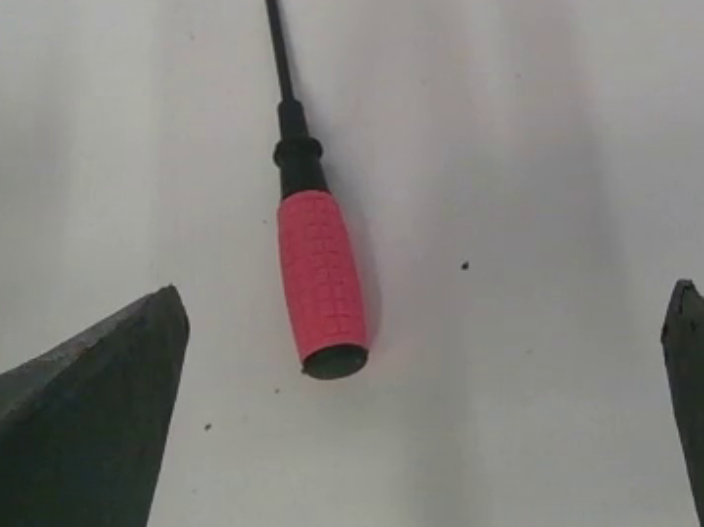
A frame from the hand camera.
farther from camera: the surface at (x=120, y=95) than the screwdriver at (x=316, y=265)?
1. Yes
2. No
=> 1. Yes
what depth is the surface at (x=148, y=439) at
1. 5.4 inches
2. 3.7 inches
=> 1. 5.4 inches
What's the camera depth reading for the surface at (x=267, y=187)?
1. 11.0 inches
2. 7.5 inches
3. 5.1 inches
4. 16.2 inches
=> 1. 11.0 inches
